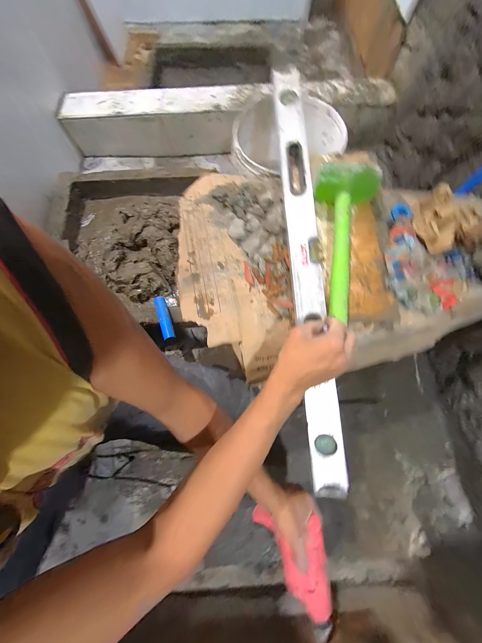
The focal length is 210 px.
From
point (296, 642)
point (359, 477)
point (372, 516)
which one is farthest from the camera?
point (359, 477)

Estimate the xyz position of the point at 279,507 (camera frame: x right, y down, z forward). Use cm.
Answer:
(6.8, 31.7, 35.1)

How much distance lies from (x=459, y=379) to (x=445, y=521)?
0.392m

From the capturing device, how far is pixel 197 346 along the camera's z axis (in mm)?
716

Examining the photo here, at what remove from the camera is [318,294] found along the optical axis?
36.4cm

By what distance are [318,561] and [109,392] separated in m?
0.455

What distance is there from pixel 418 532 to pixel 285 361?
0.666 meters

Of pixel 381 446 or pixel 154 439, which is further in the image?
pixel 381 446

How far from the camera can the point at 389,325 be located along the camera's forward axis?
381 mm

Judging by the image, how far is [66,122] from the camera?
0.879 metres

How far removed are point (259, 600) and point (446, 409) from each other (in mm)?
704

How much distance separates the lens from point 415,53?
73.5 centimetres

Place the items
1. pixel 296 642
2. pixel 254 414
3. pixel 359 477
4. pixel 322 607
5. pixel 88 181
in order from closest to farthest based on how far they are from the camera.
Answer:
pixel 254 414 → pixel 322 607 → pixel 296 642 → pixel 359 477 → pixel 88 181

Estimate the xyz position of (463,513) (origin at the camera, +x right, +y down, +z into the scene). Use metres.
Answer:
(0.605, 0.518, 0.556)

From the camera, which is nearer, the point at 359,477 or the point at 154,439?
the point at 154,439

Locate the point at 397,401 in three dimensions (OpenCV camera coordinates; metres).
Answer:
(0.496, 0.251, 0.650)

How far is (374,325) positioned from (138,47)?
2.211m

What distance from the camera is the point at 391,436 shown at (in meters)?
0.634

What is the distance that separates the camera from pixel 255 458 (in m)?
0.258

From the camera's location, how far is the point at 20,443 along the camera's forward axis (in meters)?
0.152

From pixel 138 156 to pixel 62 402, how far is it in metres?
1.190

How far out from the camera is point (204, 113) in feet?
2.797

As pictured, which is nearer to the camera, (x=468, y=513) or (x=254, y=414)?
(x=254, y=414)
